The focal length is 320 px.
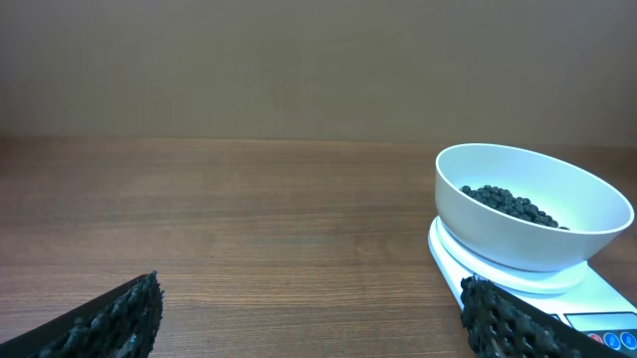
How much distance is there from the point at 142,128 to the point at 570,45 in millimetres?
786

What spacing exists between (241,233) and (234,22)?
0.348 metres

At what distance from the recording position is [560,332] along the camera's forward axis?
64 mm

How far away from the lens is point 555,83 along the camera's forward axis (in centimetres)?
60.1

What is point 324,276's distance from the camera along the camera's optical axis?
1.068ft

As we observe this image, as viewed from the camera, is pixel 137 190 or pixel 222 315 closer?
pixel 222 315

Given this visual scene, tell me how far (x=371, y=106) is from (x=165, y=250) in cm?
42.3

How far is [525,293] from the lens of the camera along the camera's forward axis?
0.285 meters

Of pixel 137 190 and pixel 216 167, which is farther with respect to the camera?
pixel 216 167

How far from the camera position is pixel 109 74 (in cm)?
54.2

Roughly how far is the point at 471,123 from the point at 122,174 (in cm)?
61.9

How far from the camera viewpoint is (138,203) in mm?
416

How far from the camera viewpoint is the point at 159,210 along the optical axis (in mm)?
406

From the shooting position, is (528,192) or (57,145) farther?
(57,145)

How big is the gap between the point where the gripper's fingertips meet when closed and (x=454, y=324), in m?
0.244

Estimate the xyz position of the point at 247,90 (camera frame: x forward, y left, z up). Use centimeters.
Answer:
(57.2, 12.8, 15.7)

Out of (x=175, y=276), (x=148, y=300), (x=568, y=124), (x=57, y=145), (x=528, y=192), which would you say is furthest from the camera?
(x=568, y=124)

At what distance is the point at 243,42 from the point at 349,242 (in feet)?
1.233

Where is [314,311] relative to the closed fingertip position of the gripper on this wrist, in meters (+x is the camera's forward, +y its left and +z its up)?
(0.194, 0.004, -0.085)

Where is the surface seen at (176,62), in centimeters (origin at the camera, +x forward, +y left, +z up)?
(54.1, 24.0, 19.8)

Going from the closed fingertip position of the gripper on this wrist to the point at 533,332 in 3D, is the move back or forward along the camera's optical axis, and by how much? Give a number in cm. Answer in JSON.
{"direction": "back", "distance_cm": 2.6}

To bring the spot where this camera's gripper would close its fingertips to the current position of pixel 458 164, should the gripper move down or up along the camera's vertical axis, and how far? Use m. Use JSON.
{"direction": "up", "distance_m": 0.051}

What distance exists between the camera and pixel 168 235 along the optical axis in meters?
0.366

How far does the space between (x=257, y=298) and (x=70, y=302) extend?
0.535 feet

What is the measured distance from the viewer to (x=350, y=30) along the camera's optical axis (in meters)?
0.534

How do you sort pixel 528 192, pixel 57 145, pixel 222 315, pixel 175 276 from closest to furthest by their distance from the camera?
pixel 222 315 → pixel 175 276 → pixel 528 192 → pixel 57 145

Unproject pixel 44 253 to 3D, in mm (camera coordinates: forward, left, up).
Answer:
(331, 285, -76)
